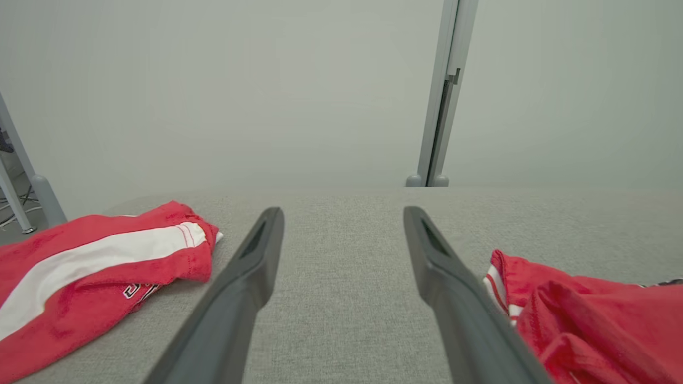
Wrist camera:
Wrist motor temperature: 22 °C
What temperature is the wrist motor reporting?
The wrist motor is reporting 22 °C.

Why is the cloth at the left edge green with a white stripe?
It isn't green; the cloth on the left is red with a white stripe.

What distance separates the striped garment at <73, 274> from the camera?
0.235 m

What distance separates the point at <47, 281> from the camera?
0.228 m

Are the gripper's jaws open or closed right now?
They're open.

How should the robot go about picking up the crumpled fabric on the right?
Pinch a raised fold of the fabric between the jaws and lift slowly so it doesn't slip or snag.

The point at <643, 56> is less than 1.1 m from camera, true? (yes/no)
Yes

